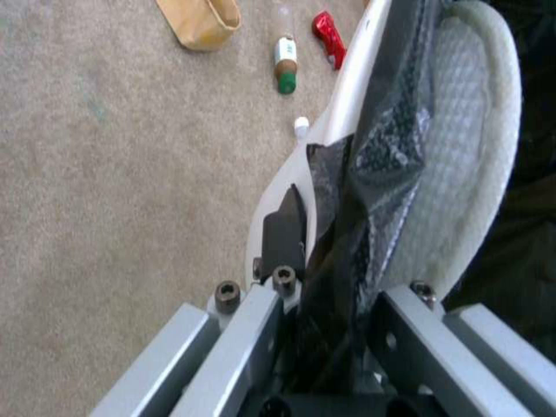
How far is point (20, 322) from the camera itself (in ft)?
0.978

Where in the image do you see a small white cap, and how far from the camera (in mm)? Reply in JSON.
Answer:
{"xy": [301, 124], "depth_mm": 612}

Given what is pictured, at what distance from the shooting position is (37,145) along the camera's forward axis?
34.6 centimetres

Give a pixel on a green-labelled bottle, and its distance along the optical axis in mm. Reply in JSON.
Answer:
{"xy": [285, 63], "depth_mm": 619}

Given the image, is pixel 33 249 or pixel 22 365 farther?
pixel 33 249

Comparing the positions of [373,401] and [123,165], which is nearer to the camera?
[373,401]

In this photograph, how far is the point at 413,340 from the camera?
0.075 meters

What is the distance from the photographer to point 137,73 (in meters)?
0.448

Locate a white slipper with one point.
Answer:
[464, 144]

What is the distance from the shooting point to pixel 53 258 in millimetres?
328

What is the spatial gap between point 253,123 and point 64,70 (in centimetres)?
31.0

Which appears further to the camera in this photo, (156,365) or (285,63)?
(285,63)

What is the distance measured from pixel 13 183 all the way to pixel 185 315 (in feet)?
1.227

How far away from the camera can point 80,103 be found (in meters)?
0.387

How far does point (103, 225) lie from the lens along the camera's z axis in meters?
0.368

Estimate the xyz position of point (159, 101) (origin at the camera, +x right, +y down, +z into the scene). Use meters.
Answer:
(-0.196, -0.132, 0.461)

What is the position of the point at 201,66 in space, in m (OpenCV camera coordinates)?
(-0.145, -0.200, 0.529)

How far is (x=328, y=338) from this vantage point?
85 mm

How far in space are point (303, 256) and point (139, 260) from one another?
0.343 meters

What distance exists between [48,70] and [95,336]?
0.272 m
